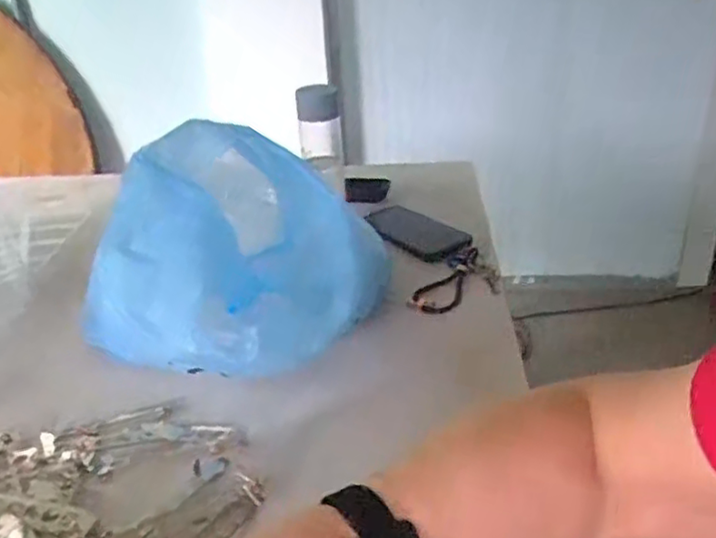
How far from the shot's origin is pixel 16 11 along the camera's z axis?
1.951 meters

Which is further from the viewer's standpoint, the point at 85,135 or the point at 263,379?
the point at 85,135

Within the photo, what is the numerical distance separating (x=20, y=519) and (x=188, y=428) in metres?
0.141

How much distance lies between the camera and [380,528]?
1.022 feet

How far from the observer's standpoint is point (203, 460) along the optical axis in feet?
1.742

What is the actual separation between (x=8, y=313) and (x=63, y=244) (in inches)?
10.31

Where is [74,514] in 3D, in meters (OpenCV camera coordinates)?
(-0.205, 0.178, 0.463)

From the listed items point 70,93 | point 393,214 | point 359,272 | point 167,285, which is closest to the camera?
point 167,285

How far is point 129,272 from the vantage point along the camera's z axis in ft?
1.989

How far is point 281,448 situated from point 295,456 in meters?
0.015

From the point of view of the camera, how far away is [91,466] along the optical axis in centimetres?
52.3

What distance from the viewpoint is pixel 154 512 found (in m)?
0.486

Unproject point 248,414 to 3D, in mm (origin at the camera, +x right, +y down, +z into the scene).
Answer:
(-97, 129, 568)

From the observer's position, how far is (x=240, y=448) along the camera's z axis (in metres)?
0.541

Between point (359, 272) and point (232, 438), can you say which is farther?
point (359, 272)

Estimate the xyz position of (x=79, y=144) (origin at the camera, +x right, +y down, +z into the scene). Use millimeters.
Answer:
(-886, -398, 2039)

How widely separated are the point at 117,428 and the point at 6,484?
0.102m

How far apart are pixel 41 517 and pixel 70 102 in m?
1.804

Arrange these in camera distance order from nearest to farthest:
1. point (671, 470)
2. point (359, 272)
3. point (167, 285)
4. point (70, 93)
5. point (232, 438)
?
1. point (671, 470)
2. point (232, 438)
3. point (167, 285)
4. point (359, 272)
5. point (70, 93)

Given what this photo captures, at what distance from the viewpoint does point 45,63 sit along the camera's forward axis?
1960 mm

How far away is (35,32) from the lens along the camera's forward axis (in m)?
1.990

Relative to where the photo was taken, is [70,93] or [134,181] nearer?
[134,181]

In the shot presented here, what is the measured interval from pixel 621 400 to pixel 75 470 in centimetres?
42.7
